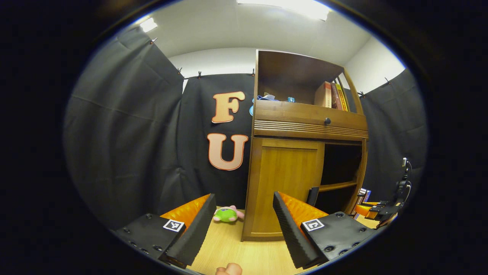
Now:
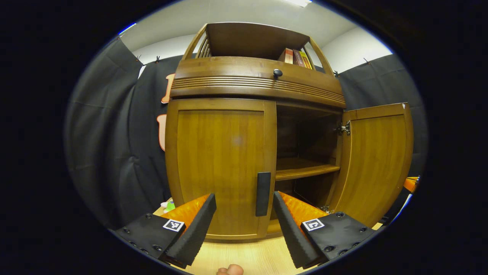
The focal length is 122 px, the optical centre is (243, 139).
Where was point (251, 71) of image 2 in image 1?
[310, 119]
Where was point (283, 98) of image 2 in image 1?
[329, 139]
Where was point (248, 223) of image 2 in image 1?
hidden
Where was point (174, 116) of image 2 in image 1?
[259, 150]
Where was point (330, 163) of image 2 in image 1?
[352, 180]
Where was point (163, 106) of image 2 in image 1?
[214, 125]
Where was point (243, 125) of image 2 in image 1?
[305, 158]
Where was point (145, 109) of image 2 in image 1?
[192, 125]
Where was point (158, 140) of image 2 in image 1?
[207, 155]
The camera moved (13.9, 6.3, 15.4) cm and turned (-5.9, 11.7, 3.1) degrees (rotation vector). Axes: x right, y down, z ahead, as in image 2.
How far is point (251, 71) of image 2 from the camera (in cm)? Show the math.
In image 1: (310, 119)
Lens distortion: too large to triangulate
Estimated depth: about 27.7 cm
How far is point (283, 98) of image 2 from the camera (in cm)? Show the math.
In image 1: (329, 139)
Lens distortion: too large to triangulate
Estimated depth: about 28.9 cm
